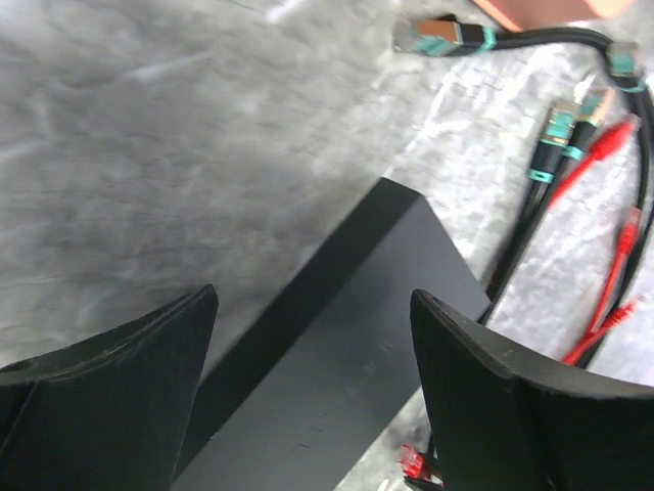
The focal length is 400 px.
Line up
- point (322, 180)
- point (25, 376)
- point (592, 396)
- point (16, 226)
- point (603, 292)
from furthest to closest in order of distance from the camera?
point (603, 292)
point (322, 180)
point (16, 226)
point (25, 376)
point (592, 396)

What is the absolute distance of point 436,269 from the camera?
0.18 meters

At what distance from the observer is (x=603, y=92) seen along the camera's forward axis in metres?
0.23

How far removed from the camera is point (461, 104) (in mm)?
183

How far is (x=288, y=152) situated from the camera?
14.6 cm

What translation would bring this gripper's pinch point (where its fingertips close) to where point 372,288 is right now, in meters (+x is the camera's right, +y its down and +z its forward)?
(0.025, -0.001, 0.013)

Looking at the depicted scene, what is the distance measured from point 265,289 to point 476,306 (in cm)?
11.5

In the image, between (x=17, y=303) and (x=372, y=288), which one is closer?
(x=17, y=303)

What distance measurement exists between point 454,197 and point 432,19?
8.6cm

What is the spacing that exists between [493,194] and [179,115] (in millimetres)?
172

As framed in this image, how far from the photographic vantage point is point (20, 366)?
0.07 m

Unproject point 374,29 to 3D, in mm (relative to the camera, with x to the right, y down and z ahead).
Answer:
(18, -79, 144)

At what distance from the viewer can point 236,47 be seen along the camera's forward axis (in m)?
0.12

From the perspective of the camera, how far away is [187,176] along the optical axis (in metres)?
0.13

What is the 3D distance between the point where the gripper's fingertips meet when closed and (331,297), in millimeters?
9

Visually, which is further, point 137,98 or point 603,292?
point 603,292

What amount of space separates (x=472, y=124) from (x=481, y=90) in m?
0.01

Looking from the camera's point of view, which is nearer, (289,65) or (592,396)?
(592,396)

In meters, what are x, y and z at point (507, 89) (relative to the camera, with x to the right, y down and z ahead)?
(0.089, -0.078, 0.195)

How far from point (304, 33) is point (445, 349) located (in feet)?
0.35

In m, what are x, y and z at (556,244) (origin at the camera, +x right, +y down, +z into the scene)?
(0.169, -0.002, 0.291)

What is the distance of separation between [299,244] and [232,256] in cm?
2.9

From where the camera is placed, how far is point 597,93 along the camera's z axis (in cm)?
23.0

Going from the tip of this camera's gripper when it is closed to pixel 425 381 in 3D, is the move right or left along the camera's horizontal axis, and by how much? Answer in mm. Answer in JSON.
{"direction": "right", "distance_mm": 37}

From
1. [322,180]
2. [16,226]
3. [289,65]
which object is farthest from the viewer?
[322,180]

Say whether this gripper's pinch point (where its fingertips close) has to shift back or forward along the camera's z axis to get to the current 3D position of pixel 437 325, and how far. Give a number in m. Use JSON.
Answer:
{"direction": "back", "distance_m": 0.038}

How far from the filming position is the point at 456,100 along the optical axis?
0.18m
